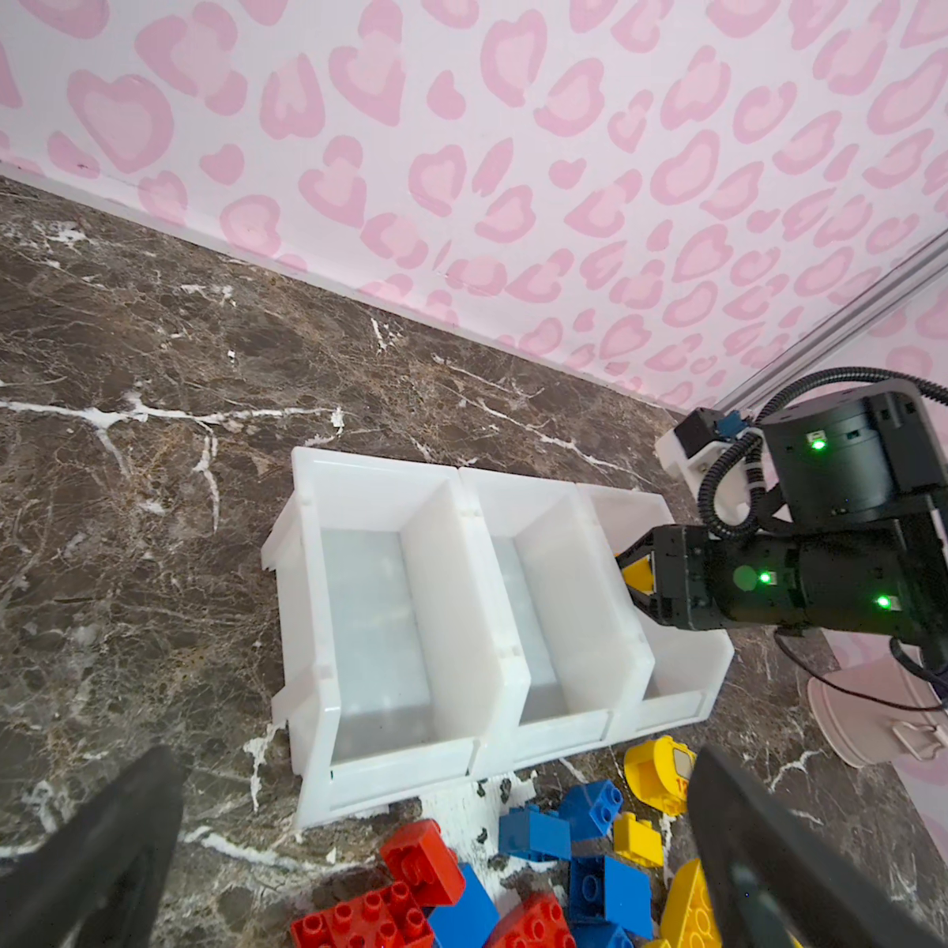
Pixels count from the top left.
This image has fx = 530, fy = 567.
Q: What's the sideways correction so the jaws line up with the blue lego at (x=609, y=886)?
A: right by 109 millimetres
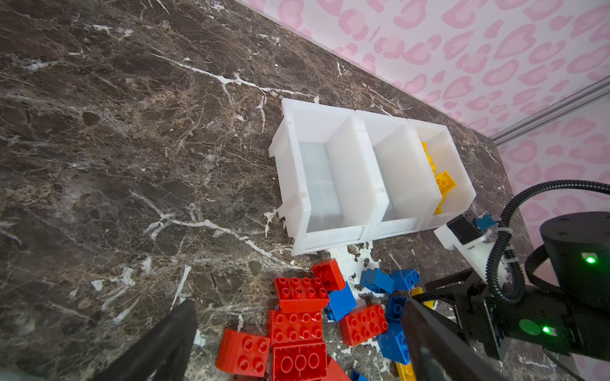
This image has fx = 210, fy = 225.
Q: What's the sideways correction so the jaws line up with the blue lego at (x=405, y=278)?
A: right by 156 millimetres
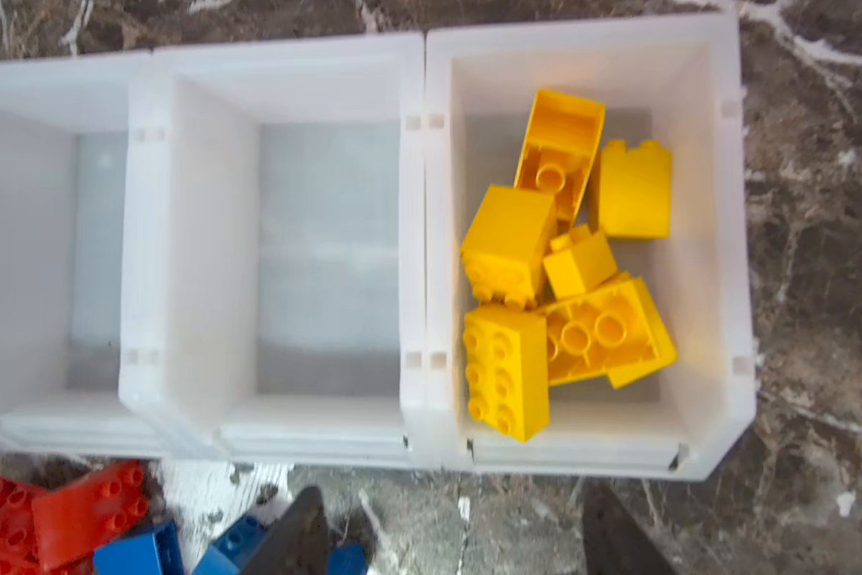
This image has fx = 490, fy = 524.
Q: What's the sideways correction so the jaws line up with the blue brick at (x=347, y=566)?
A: left by 54 millimetres
